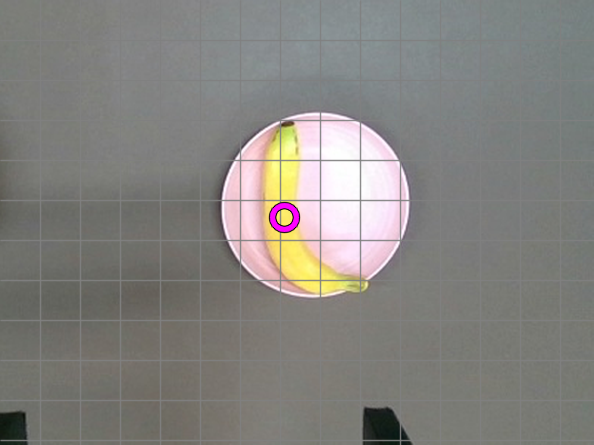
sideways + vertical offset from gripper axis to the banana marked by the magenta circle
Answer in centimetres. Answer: right: 6.9; up: 0.4
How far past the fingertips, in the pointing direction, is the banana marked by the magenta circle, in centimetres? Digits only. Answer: 43.1
